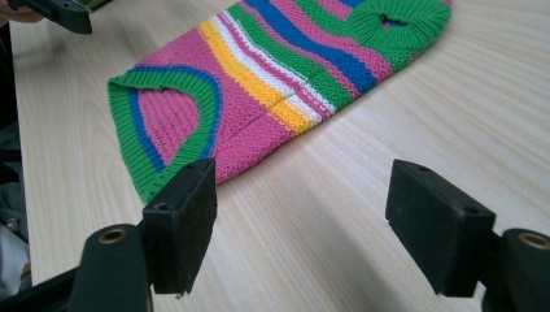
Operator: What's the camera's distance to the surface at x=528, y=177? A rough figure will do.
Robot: about 5 inches
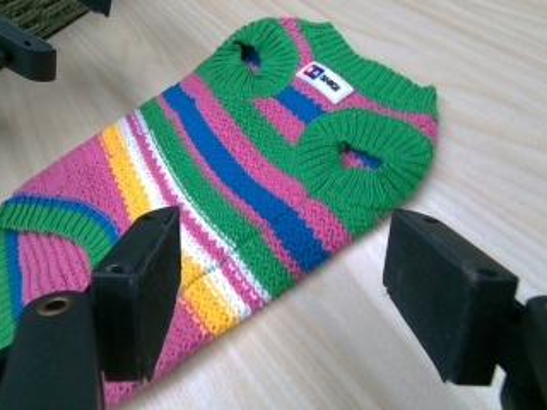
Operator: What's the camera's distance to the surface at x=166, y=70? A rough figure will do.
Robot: about 11 inches
